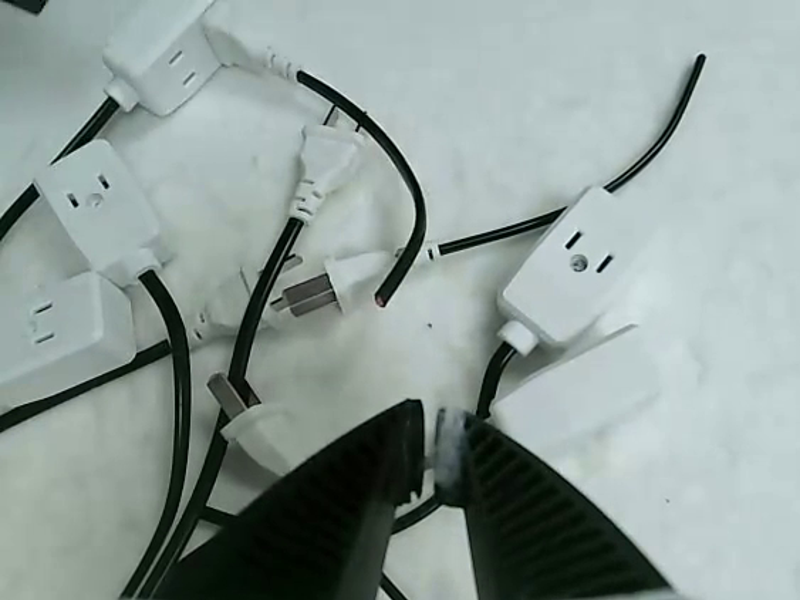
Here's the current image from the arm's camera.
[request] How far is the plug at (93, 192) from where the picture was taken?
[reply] About 228mm.
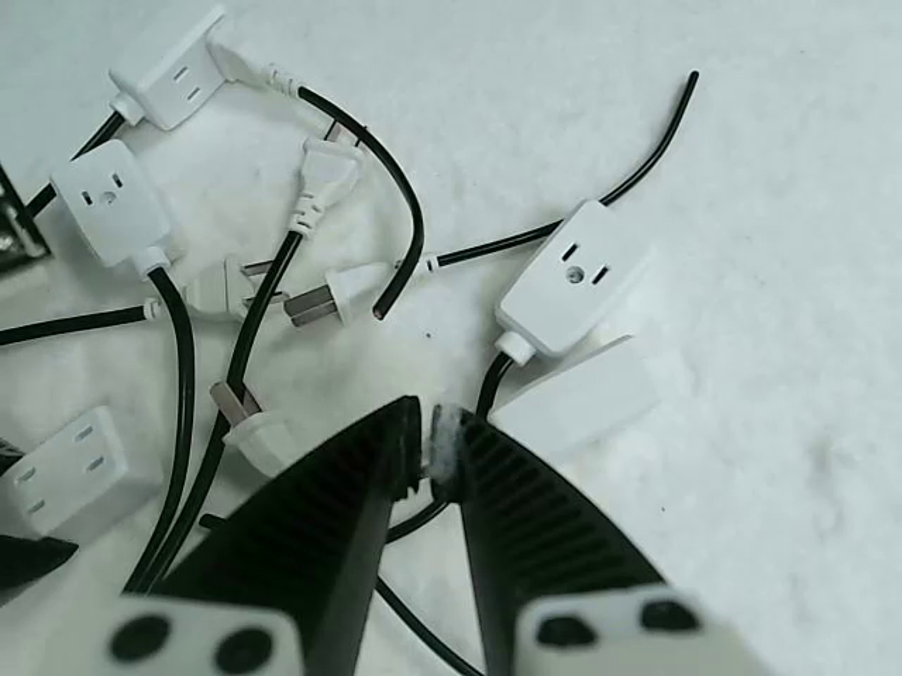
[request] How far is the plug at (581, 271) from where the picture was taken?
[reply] About 205mm.
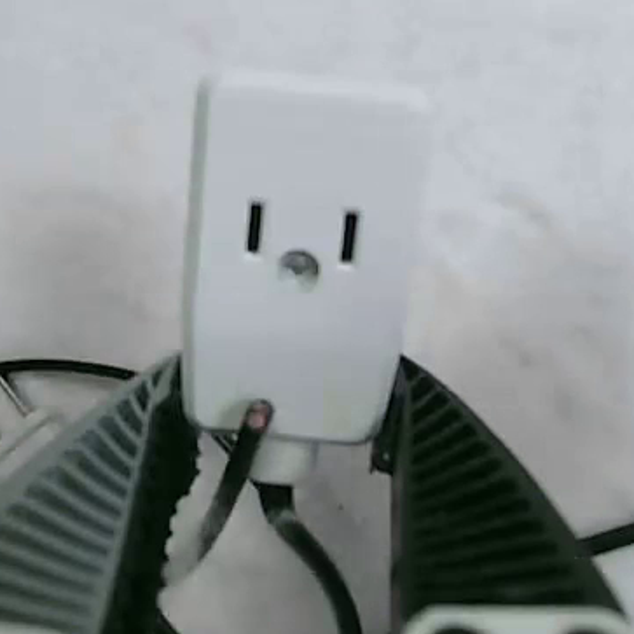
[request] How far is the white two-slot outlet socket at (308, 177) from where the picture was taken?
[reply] About 102mm.
